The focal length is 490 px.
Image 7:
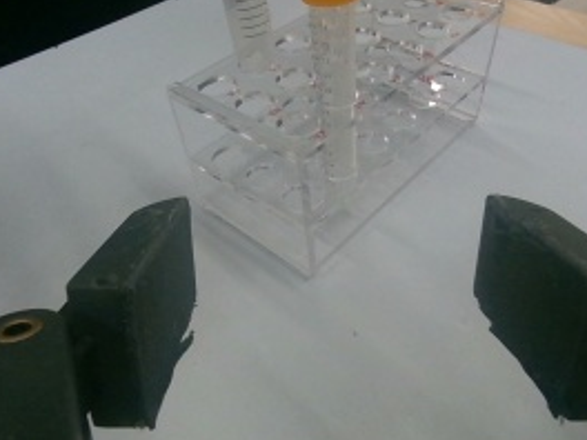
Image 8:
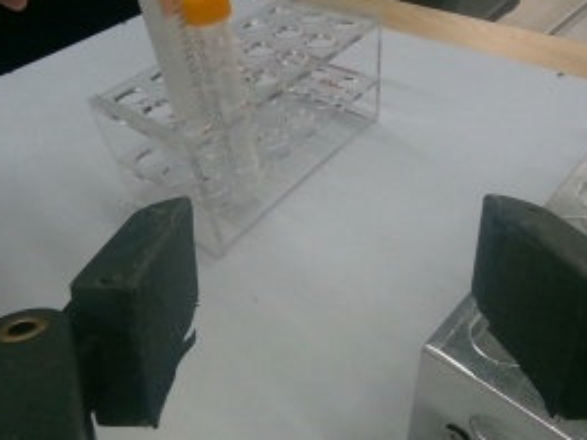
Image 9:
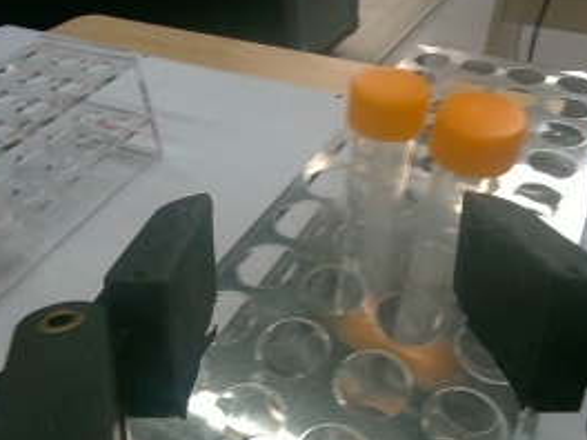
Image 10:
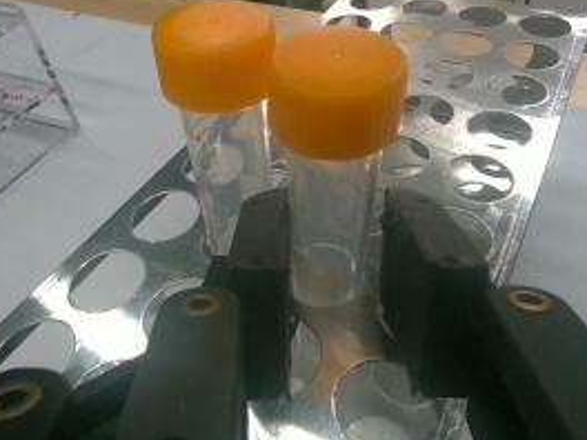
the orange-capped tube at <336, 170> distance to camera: 0.07 m
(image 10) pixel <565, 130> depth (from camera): 0.26 m
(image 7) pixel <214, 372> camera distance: 0.20 m
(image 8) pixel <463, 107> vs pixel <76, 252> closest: Pixel <76, 252>
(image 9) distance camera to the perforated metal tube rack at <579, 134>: 0.20 m
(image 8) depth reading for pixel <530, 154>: 0.29 m
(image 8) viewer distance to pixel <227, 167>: 0.24 m
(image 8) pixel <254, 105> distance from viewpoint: 0.24 m
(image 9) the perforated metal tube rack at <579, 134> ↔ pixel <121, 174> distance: 0.26 m
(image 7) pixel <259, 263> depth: 0.23 m
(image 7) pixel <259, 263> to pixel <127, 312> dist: 0.16 m
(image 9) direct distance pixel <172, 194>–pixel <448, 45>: 2.13 m
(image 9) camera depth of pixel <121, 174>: 0.32 m
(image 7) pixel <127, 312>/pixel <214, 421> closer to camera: Pixel <127, 312>
